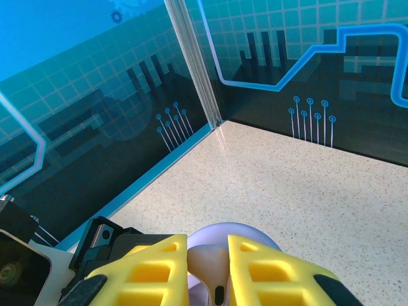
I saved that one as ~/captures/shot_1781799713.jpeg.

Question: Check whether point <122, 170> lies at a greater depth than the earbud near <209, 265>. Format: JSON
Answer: {"answer": true}

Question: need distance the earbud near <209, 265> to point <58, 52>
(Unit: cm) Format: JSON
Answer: {"answer_cm": 66.5}

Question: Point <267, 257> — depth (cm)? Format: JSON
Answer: {"answer_cm": 7.3}

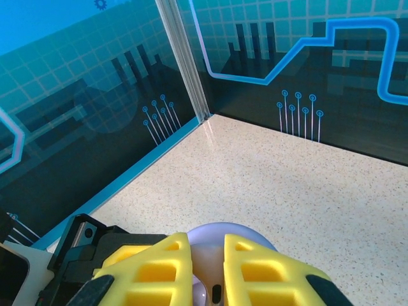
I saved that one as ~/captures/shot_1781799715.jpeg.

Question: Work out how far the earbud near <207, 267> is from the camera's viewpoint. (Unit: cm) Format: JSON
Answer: {"answer_cm": 8.7}

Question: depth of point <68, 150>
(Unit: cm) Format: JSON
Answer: {"answer_cm": 66.1}

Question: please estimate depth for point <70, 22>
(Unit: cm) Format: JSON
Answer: {"answer_cm": 57.9}

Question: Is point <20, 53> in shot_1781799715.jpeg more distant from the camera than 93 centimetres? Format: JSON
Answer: {"answer": false}

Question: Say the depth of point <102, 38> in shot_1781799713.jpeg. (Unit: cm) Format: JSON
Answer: {"answer_cm": 63.0}

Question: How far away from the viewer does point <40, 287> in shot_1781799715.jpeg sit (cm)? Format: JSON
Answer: {"answer_cm": 12.7}

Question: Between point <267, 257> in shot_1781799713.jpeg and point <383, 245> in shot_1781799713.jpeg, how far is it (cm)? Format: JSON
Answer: {"answer_cm": 48.1}

